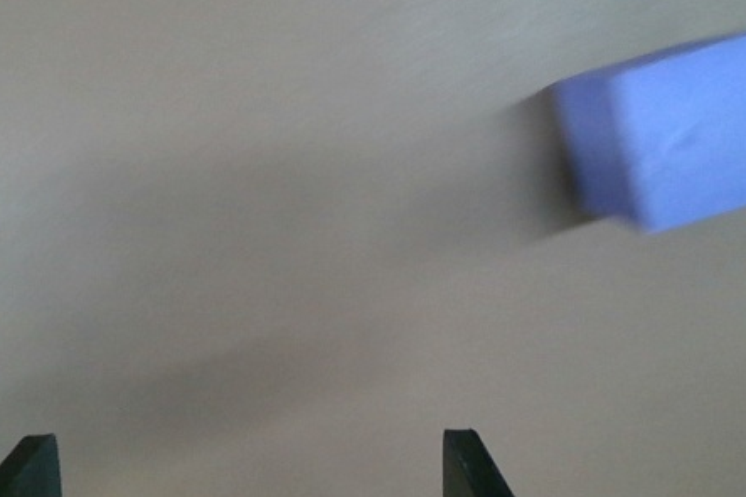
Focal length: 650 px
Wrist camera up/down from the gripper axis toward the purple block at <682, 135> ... up
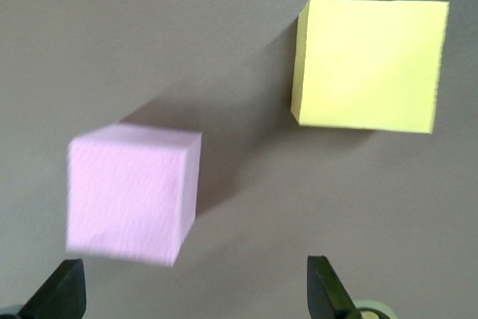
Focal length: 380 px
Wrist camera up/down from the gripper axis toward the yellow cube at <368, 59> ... up
